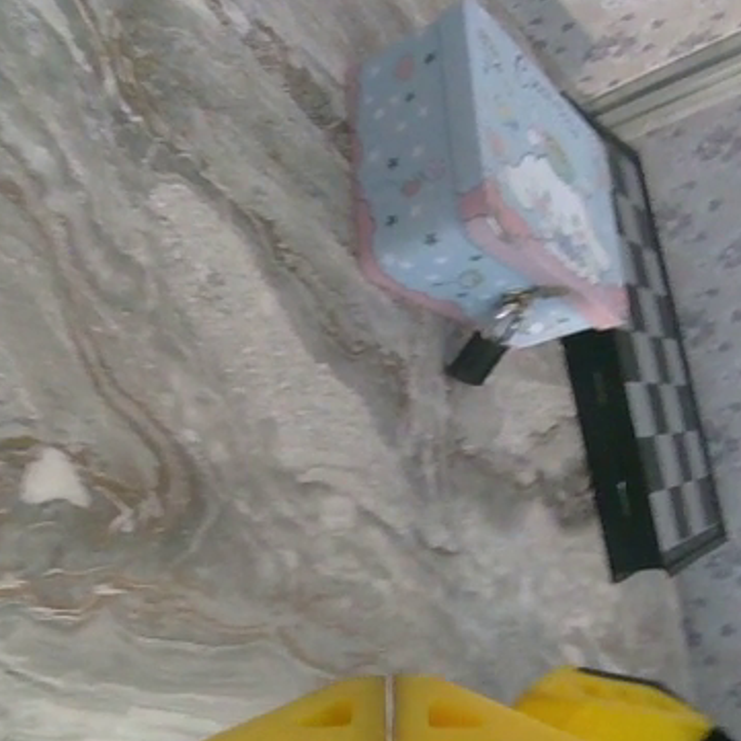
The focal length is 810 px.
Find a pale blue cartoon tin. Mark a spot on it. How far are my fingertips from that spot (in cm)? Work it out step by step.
Where the fingertips would meet: pixel (384, 722), depth: about 9.3 cm
Pale blue cartoon tin: pixel (483, 198), depth: about 35.4 cm
Ahead = object depth - fingertip depth = 35.4 - 9.3 = 26.1 cm
Right of the fingertips: about 4.7 cm
Down from the fingertips: about -13.3 cm
Distance = sqrt(ahead^2 + right^2 + down^2) = sqrt(26.1^2 + 4.7^2 + (-13.3)^2) = 29.7 cm
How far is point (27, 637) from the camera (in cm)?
22.3
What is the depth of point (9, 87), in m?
0.256
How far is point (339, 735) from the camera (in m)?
0.075
